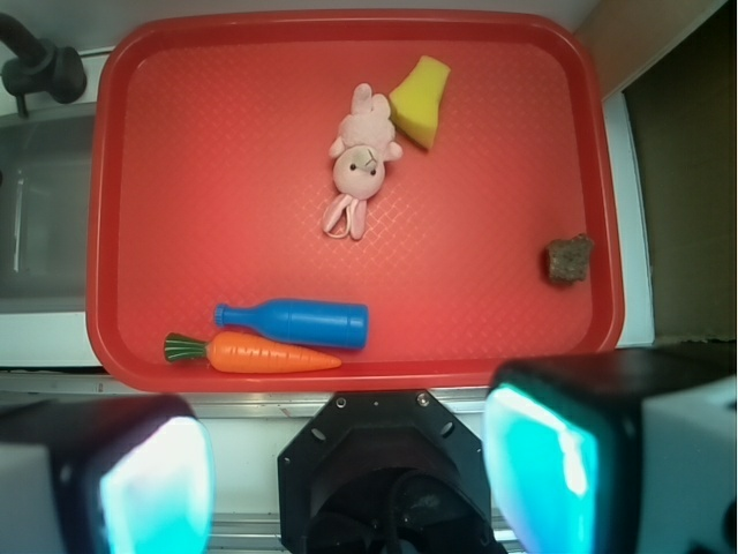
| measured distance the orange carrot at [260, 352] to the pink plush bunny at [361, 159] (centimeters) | 15.6 |
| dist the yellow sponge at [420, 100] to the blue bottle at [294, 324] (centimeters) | 18.9 |
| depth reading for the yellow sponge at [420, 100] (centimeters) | 28.0 |
